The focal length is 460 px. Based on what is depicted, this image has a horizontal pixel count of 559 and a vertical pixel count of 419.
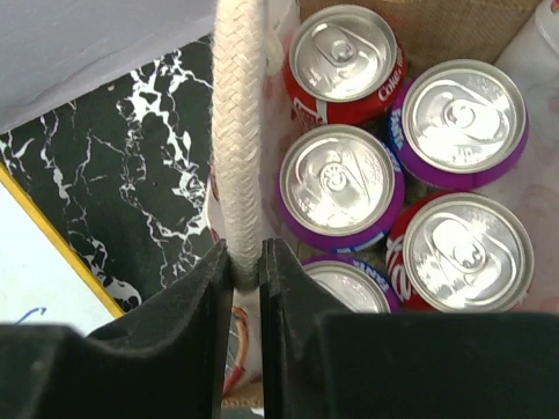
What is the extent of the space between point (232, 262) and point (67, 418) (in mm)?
96

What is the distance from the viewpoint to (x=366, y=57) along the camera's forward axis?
22.3 cm

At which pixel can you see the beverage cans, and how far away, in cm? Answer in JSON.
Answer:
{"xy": [341, 181], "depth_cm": 21.0}

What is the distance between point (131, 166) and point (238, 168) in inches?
11.27

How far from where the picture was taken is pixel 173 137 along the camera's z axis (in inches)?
14.27

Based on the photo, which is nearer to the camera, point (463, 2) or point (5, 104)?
point (463, 2)

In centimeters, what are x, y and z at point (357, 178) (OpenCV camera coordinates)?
(3.6, -1.4, 21.1)

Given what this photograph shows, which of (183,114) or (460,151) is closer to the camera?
(460,151)

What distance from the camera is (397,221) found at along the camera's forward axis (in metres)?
0.21

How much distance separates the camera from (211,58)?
37.0cm

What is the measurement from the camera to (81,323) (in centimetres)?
29.5

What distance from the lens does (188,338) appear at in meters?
0.07

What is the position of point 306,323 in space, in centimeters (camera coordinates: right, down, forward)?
(0.5, 2.0, 8.0)

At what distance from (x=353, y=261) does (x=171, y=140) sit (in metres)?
0.21

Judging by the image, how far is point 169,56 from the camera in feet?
1.25

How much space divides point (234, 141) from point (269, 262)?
0.04 meters

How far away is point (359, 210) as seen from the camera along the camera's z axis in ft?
0.69
